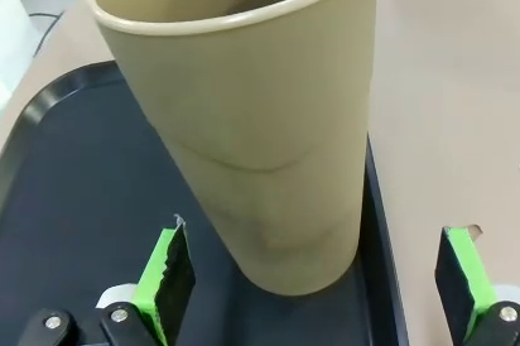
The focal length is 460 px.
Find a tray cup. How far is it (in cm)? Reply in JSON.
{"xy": [255, 137], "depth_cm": 12.0}
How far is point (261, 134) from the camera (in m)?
0.119
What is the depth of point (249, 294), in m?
0.211
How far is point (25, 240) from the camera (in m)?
0.245
